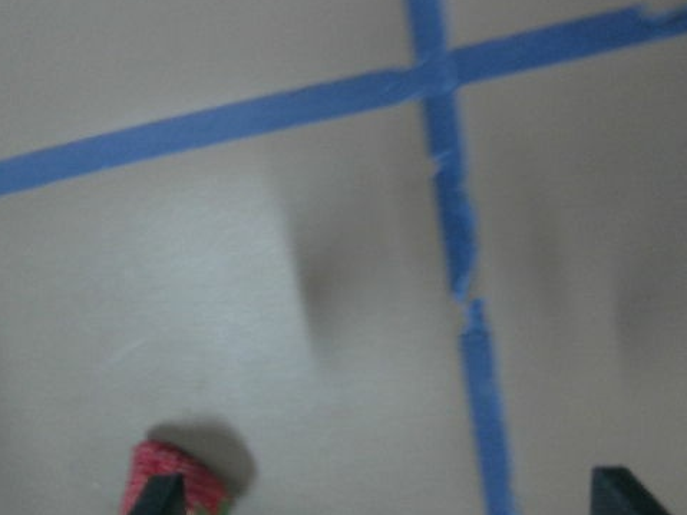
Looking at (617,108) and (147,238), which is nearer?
(617,108)

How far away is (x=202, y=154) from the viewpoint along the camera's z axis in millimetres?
188

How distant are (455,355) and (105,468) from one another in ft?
0.39

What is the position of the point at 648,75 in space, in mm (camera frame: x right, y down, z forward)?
(79, -47, 173)

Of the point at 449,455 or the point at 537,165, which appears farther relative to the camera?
the point at 449,455

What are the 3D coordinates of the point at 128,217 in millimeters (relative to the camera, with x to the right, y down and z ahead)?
(-63, -12, 195)

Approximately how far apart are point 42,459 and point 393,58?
0.17 m

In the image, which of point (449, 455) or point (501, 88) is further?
point (449, 455)

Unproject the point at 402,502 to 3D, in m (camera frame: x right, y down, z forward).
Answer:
(0.018, 0.076, 0.207)

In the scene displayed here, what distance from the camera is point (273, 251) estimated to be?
0.19m

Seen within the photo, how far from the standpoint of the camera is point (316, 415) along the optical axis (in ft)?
0.67

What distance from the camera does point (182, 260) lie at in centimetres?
19.6

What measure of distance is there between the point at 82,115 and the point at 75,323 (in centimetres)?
6.3

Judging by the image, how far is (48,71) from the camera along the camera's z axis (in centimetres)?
18.7

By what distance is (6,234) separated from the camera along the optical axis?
0.20m

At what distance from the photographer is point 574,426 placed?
0.20 meters

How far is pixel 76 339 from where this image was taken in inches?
8.09

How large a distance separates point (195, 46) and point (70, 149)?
0.157 ft

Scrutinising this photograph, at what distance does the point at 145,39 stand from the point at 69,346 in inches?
3.78

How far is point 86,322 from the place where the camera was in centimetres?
20.4

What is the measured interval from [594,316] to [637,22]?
79 mm
